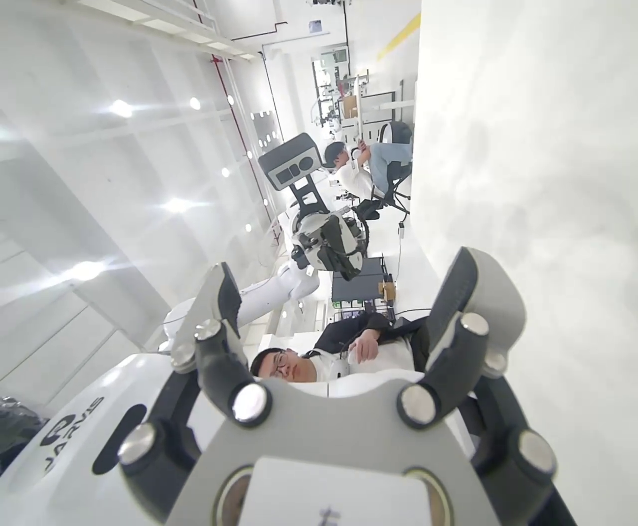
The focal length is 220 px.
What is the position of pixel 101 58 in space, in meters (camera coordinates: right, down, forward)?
(-3.334, -2.644, 3.097)

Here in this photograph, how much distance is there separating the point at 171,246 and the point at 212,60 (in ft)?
13.71

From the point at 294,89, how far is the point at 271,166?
6.48 meters

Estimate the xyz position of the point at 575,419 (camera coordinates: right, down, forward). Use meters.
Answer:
(0.177, 0.129, 0.164)

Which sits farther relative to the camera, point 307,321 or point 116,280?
point 307,321

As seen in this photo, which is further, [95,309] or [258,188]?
[258,188]

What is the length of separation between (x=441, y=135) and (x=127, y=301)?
4.44 m

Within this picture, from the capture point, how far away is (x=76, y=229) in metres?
2.77

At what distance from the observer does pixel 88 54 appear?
9.691ft

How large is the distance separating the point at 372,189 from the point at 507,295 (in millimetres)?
2645

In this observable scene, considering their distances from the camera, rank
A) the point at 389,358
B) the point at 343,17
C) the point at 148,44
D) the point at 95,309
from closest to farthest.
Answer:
the point at 389,358
the point at 95,309
the point at 148,44
the point at 343,17

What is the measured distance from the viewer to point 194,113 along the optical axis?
4.34 meters

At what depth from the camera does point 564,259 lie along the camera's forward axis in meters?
0.16

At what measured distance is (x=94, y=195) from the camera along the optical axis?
2.94 meters

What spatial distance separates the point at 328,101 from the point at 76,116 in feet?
14.22

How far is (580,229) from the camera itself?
0.15m

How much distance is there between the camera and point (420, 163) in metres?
0.47

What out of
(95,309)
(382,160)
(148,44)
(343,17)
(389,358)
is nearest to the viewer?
(389,358)

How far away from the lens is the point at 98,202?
9.749ft

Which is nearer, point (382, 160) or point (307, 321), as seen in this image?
point (382, 160)

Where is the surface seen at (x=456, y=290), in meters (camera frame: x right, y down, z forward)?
(0.046, 0.017, 0.086)

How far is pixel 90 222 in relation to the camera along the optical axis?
289.3cm

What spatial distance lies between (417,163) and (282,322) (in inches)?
200.29
